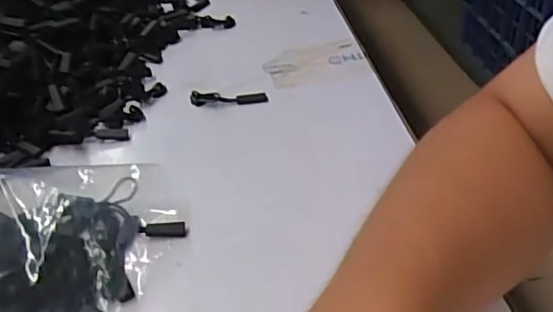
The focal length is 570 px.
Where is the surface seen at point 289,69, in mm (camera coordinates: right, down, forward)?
(11, -74, 488)

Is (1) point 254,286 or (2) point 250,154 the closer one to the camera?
(1) point 254,286

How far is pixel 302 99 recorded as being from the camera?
45.5 cm

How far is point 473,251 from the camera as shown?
0.251 m

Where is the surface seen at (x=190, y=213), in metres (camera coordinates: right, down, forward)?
(-0.054, 0.036, 0.360)

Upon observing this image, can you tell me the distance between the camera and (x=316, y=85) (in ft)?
1.537

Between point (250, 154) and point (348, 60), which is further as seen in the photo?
point (348, 60)

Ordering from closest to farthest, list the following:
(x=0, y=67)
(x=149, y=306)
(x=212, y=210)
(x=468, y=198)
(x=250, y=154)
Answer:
1. (x=468, y=198)
2. (x=149, y=306)
3. (x=212, y=210)
4. (x=250, y=154)
5. (x=0, y=67)

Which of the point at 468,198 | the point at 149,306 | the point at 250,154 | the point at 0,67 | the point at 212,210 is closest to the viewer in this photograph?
the point at 468,198

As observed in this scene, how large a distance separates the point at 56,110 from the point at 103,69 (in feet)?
0.188

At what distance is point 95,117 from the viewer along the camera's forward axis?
0.445 meters

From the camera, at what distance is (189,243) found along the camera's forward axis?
344 millimetres

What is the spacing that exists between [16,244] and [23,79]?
187mm

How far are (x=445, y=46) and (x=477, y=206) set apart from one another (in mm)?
1856

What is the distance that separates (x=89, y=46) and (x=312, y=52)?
0.619 feet

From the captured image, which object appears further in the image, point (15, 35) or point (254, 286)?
point (15, 35)

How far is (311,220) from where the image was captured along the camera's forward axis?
364 millimetres

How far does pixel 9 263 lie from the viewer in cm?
29.4

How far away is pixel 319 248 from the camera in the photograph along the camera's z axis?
1.131ft

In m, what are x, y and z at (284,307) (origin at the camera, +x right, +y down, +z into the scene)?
(0.004, 0.082, 0.311)

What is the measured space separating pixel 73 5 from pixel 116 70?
0.269ft

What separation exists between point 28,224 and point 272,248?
137 mm

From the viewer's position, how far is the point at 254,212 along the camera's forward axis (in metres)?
0.366
